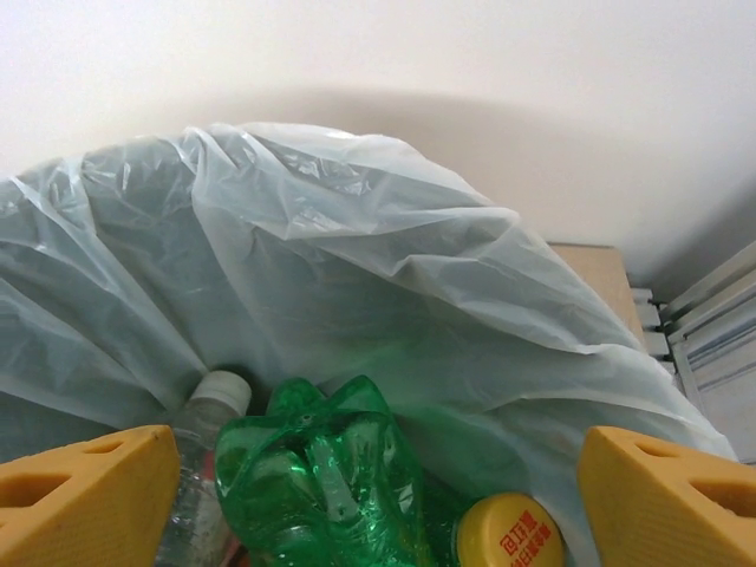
If the gripper moves 3 cm in the direction it points, is it still short of the yellow cap @ (509, 535), or not?
=> No.
How far must the arm move sideways so the gripper is aligned with the white cap @ (225, 389)? Give it in cm.
=> Best guess: 7.6 cm left.
Left or right: where is the yellow cap @ (509, 535) relative to the jaws?
=> Right, as far as I can tell.
Please estimate how far the white cap @ (225, 389) lies ahead of the gripper tips along its pointing axis. Give it in cm.
=> Close to 11.1 cm.
Does the hand have to go higher or lower in its camera image to point at the yellow cap @ (509, 535)?
=> Down, in the image.
